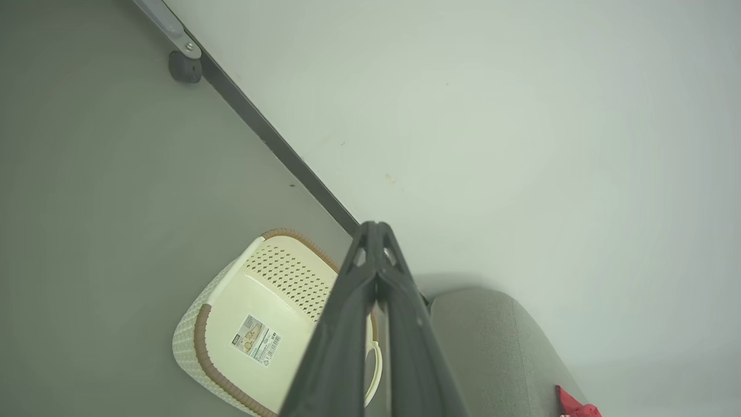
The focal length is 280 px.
the label sticker at pixel <256, 340> actual length (mm): 80
